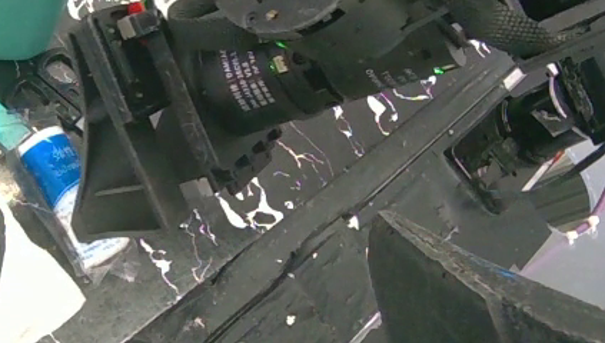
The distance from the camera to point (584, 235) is 62 cm.
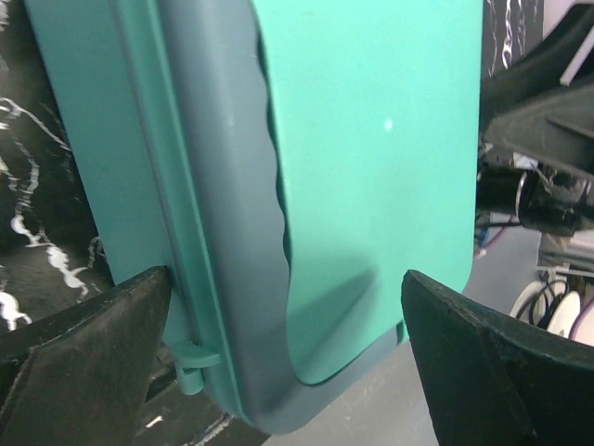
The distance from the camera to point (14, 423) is 6 cm.
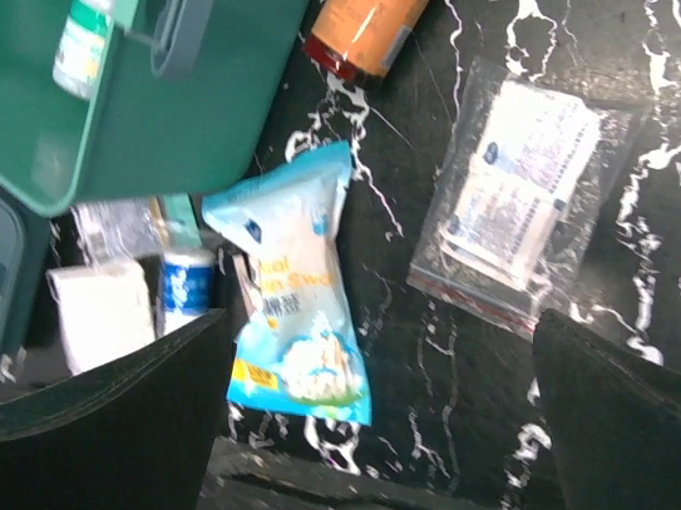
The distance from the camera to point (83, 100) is 38 cm.
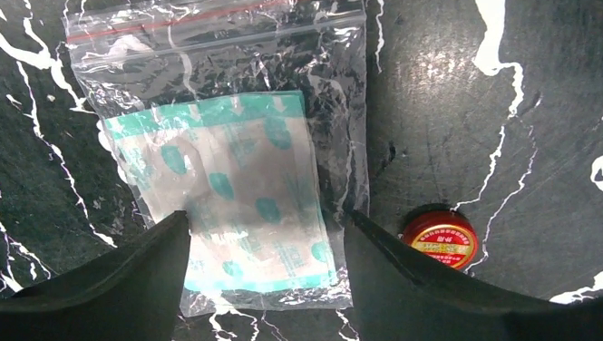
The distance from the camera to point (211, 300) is 18 cm.
